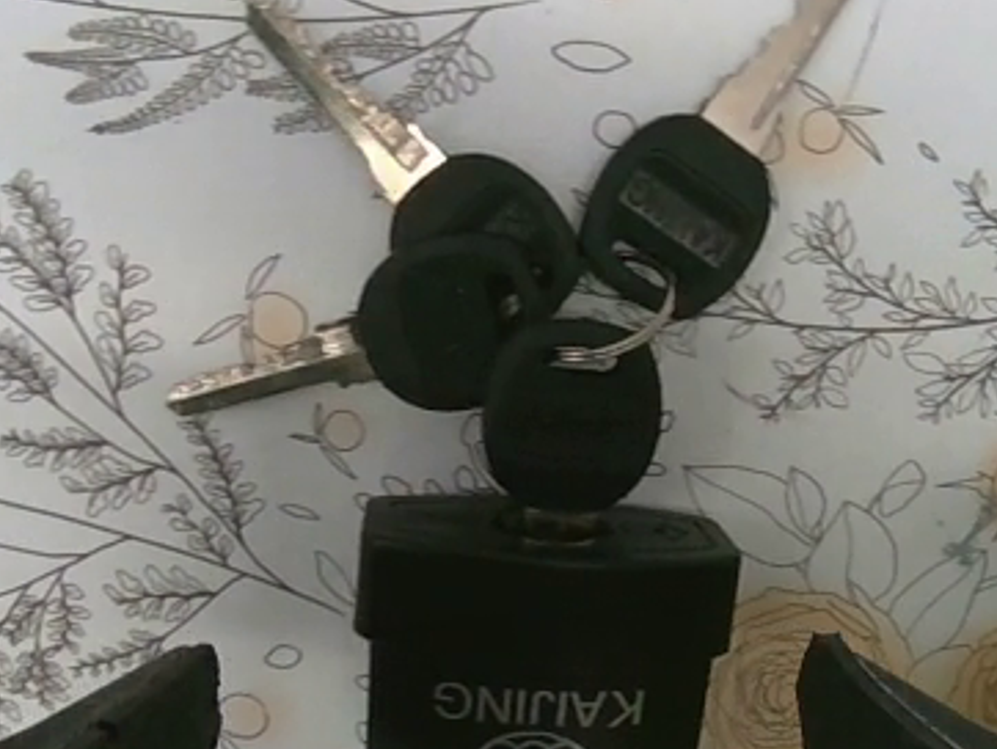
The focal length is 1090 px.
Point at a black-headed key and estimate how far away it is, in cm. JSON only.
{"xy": [568, 436], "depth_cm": 15.8}
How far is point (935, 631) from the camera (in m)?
0.185
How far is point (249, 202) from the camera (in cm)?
16.9
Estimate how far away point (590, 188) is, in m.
0.167
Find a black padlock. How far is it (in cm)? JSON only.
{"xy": [546, 645], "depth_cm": 15.8}
